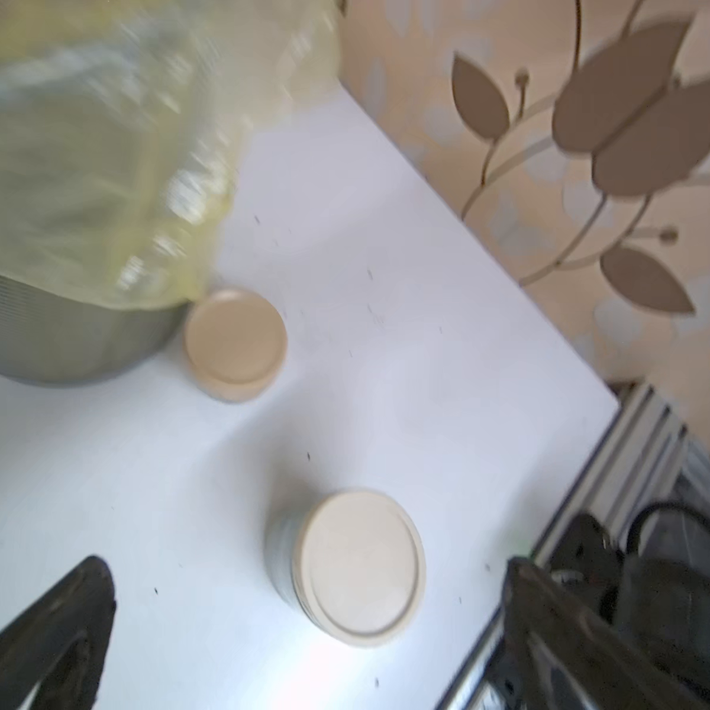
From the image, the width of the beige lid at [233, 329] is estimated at 7.9 centimetres.
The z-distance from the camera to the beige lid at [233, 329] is 31.0 centimetres.
